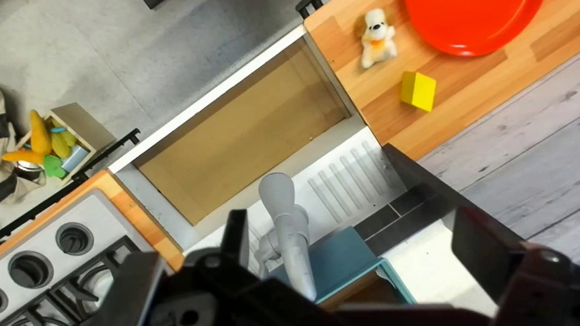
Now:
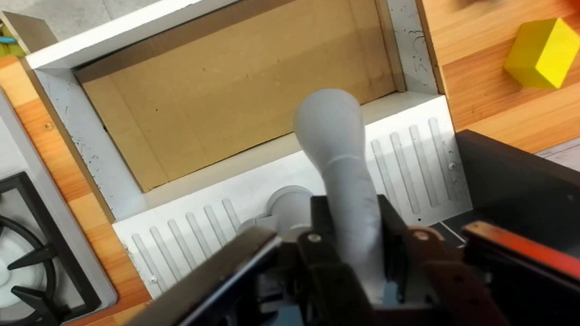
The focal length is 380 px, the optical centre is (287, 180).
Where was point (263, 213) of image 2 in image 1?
[273, 224]
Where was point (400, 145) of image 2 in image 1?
[348, 162]
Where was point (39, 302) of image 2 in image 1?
hidden
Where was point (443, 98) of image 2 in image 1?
[367, 127]
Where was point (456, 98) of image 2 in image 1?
[375, 125]
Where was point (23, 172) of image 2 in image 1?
[125, 235]
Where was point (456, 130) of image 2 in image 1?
[381, 144]
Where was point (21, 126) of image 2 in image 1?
[117, 208]
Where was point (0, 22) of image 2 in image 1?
[51, 118]
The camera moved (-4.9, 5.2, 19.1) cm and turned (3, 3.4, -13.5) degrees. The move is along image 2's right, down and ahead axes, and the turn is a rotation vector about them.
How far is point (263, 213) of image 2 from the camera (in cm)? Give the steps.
Match in image 1: (273, 224)
Lens distortion: small
With the camera's turn undone = (273, 224) rotated by (-3, -3.4, 13.5) degrees = (238, 237)
Parallax in x = 238 - 263 = -25 px
Pixels from centre = 238 - 287 = -49 px
Depth = (focal length · move right - pixels from centre · move ahead) / parallax = (380 · (-4.9) - (-49) · 19.1) / (-25) = (-1862 - (-935.9)) / (-25) = -926.1 / (-25) = 37.0 cm
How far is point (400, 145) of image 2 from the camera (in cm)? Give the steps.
Match in image 1: (348, 162)
Lens distortion: small
With the camera's turn undone = (348, 162) rotated by (-3, -3.4, 13.5) degrees = (325, 194)
Parallax in x = 325 - 400 = -75 px
Pixels from centre = 325 - 287 = 38 px
Depth = (focal length · move right - pixels from centre · move ahead) / parallax = (380 · (-4.9) - 38 · 19.1) / (-75) = (-1862 - 725.8) / (-75) = -2587.8 / (-75) = 34.5 cm
